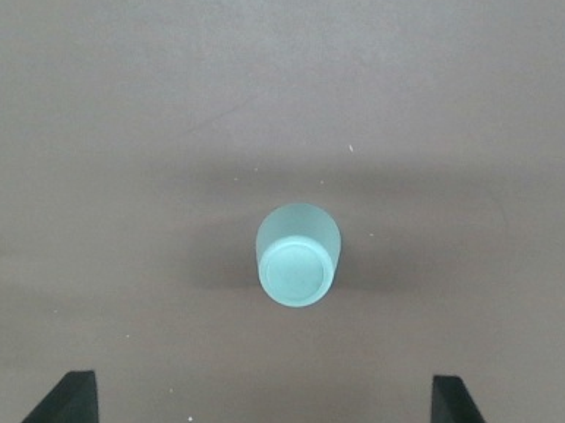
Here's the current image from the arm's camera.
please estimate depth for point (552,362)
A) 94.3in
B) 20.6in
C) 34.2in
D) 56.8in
B) 20.6in
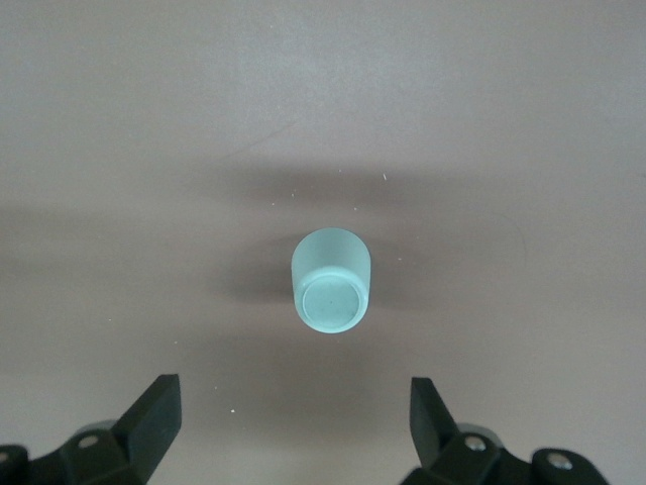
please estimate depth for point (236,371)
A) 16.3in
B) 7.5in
A) 16.3in
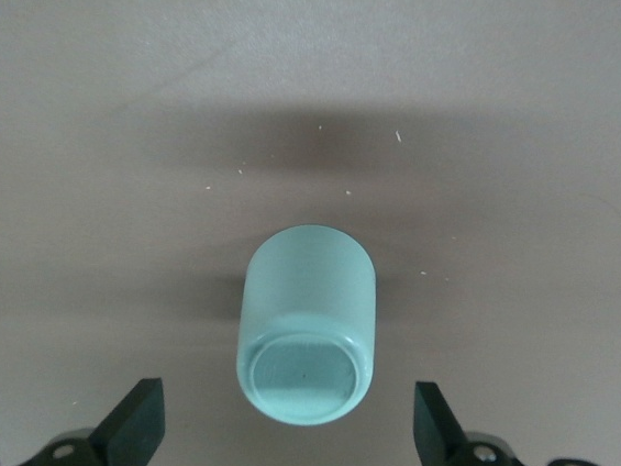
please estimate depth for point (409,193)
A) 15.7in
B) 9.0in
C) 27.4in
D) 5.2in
B) 9.0in
